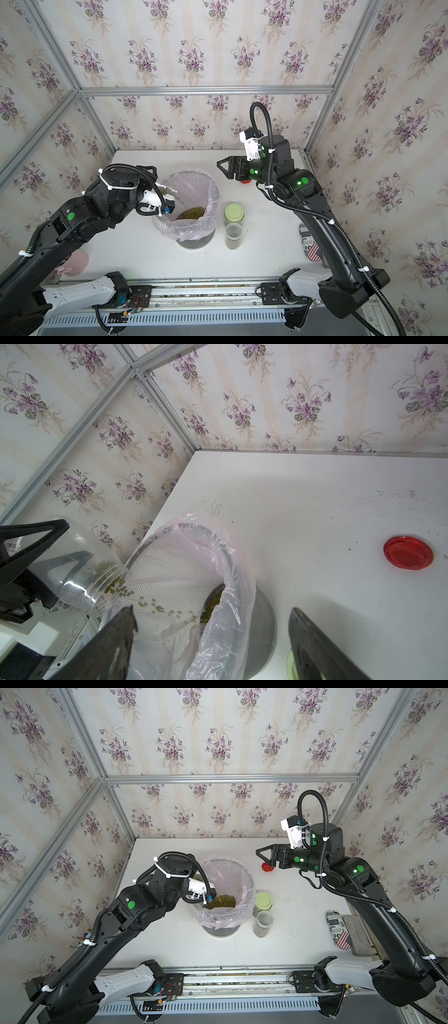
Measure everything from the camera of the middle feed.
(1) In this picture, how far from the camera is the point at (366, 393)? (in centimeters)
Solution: I'd estimate 46.1 cm.
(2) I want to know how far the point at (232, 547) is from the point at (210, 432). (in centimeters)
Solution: About 65.6 cm, straight-line.
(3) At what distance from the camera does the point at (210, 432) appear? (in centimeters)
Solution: 79.4 cm.
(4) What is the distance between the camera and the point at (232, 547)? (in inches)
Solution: 9.8 in.
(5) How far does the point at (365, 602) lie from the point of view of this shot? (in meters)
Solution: About 0.383 m.
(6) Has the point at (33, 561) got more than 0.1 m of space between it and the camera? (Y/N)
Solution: Y.
